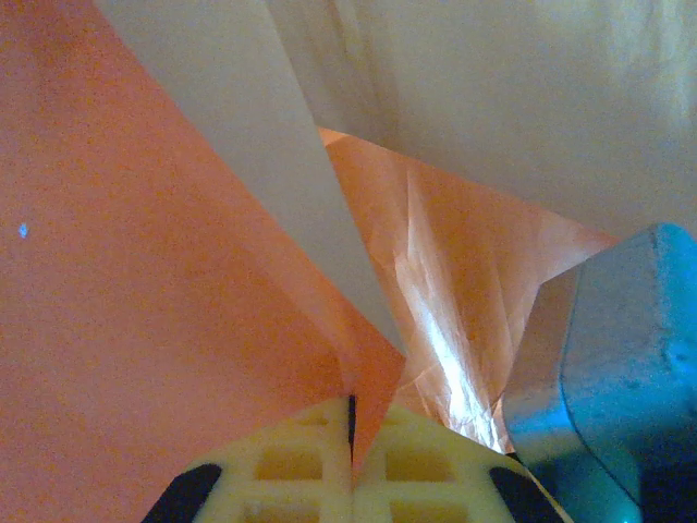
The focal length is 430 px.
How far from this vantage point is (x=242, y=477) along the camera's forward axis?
0.061m

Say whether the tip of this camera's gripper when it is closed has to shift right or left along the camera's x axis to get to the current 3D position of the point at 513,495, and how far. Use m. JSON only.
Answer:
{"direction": "right", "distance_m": 0.021}

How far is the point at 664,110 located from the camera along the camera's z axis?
0.576 ft

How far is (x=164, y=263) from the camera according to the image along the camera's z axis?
12.5 cm

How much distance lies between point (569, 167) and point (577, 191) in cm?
1.0

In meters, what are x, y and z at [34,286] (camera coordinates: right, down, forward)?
(-0.088, 0.007, 0.119)

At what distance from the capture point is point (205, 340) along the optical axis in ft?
0.418

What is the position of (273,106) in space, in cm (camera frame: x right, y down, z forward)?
(-2.4, -4.9, 13.5)

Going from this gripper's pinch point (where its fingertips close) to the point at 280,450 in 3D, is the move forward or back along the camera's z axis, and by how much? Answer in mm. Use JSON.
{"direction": "back", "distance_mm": 24}

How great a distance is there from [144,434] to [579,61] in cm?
20.2

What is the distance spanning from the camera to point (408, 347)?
0.147 meters

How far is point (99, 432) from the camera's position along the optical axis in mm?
123

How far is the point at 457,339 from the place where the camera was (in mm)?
152

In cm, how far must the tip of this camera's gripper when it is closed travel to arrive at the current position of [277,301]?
4.6

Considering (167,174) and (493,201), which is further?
(493,201)

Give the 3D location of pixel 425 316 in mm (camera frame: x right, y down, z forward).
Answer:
(26, 19, 148)

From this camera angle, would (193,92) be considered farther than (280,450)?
Yes

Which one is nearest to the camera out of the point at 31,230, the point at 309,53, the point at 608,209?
the point at 31,230

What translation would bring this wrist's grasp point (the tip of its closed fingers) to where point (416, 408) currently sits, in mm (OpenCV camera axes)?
(22, 21, 53)

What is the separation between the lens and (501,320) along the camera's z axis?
0.510 feet

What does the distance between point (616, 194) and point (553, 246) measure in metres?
0.040

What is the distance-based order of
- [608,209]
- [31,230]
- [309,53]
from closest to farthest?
[31,230] < [309,53] < [608,209]

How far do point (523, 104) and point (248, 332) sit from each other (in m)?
0.129

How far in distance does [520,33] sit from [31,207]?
0.172 metres

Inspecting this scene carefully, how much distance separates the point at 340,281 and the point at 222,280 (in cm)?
3.6

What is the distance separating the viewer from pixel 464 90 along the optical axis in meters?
0.153

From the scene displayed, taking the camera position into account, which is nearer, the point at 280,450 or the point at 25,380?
the point at 280,450
